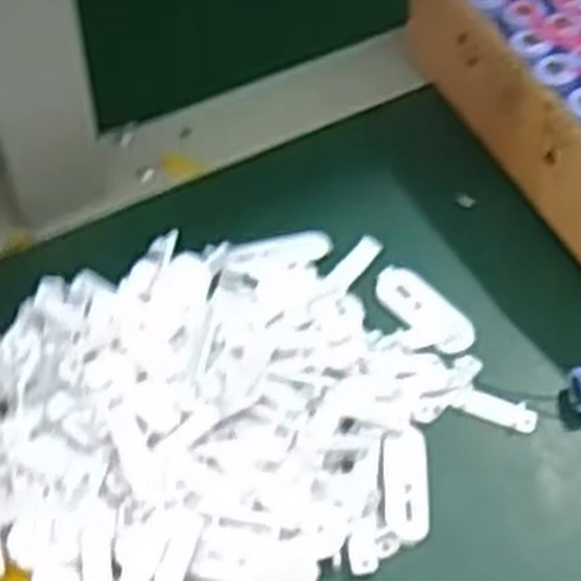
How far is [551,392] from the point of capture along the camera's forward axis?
0.45 metres

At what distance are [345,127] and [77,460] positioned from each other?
0.22 meters

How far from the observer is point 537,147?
0.47 meters

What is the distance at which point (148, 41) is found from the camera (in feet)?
2.49

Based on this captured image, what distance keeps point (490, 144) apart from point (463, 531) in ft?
0.62

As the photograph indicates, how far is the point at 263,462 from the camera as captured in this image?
40.2 centimetres

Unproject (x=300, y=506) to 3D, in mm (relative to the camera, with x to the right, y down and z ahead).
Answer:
(4, 79, 399)

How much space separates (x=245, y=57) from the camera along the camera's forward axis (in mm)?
842

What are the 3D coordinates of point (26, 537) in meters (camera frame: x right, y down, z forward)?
(-0.093, 0.087, 0.386)

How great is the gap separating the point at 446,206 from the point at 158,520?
209mm

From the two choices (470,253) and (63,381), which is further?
(470,253)

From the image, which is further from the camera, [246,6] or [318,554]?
[246,6]

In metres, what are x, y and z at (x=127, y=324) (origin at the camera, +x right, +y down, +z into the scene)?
(-0.065, 0.013, 0.430)

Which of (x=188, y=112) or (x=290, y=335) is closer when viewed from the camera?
(x=290, y=335)

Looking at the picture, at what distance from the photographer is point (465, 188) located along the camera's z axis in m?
0.51

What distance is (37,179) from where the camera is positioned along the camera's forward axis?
0.45 metres

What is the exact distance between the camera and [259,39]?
33.34 inches

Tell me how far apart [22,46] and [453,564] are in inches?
10.05

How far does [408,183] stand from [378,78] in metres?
0.06

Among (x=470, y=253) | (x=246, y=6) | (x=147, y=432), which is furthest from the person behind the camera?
(x=246, y=6)

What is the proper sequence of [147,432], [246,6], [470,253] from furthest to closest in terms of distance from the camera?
[246,6]
[470,253]
[147,432]

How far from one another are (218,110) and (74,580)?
0.25 meters

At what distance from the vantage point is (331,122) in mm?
536
